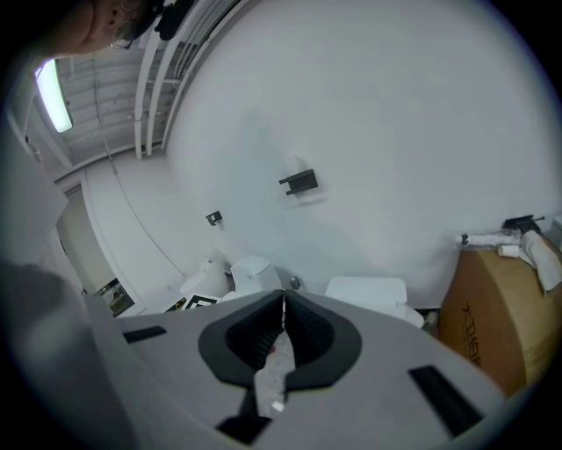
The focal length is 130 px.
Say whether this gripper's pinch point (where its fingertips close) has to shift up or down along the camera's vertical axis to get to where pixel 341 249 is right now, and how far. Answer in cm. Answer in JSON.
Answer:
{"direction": "down", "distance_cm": 7.9}

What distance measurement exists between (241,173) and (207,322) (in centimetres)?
101.9

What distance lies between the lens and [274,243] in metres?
1.068

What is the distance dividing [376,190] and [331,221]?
0.931 ft

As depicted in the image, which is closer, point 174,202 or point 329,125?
point 329,125

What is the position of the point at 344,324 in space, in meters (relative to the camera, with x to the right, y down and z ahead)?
(0.033, 0.053, 0.058)

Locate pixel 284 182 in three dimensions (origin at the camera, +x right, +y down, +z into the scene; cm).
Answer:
(0.1, -23.3, 67.0)

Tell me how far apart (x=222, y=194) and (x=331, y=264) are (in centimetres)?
111.8

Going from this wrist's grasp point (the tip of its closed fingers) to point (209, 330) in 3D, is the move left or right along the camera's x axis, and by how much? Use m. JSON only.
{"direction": "left", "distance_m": 0.031}

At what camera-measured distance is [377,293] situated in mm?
518

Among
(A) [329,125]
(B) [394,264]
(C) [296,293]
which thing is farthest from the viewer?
(B) [394,264]

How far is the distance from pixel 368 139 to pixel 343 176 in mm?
199

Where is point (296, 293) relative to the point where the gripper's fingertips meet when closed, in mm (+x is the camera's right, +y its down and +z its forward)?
(17, -1, -11)

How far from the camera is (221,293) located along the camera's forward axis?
1.579m

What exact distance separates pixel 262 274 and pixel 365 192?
79.7 cm

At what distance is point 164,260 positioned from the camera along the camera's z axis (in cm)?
169.2

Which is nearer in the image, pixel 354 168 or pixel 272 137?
pixel 354 168

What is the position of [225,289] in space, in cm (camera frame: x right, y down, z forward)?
(-80.8, 86.1, 164.4)

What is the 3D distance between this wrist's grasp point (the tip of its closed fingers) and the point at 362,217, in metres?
0.651

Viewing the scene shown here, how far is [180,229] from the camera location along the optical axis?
6.355 feet

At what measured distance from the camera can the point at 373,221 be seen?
583mm

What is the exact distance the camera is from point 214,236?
1710 millimetres

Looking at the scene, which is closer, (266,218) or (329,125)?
(329,125)

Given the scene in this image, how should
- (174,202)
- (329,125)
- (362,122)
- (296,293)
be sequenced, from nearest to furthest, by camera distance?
(296,293) → (362,122) → (329,125) → (174,202)

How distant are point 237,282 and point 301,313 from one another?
113.8 centimetres

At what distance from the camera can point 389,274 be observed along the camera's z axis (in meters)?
0.630

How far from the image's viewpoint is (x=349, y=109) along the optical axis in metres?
0.423
